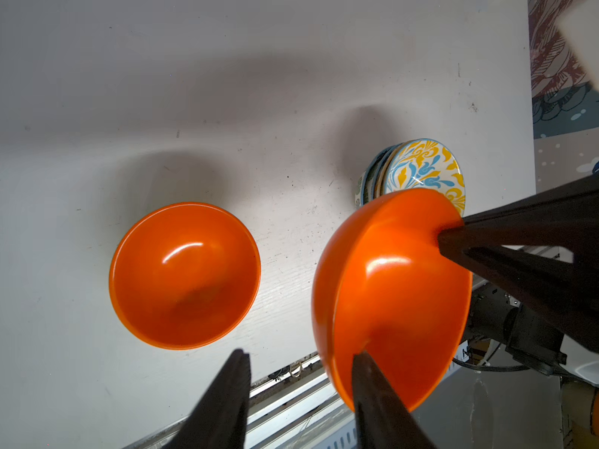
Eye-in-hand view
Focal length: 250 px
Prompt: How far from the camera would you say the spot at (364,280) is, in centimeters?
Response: 17.2 cm

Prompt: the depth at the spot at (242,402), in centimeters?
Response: 8.5 cm

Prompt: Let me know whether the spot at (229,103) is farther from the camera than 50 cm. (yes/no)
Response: no

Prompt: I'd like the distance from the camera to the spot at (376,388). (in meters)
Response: 0.075 m

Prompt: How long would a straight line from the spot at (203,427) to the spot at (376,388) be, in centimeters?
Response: 4.8 cm

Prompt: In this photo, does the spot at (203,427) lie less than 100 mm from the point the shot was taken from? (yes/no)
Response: yes

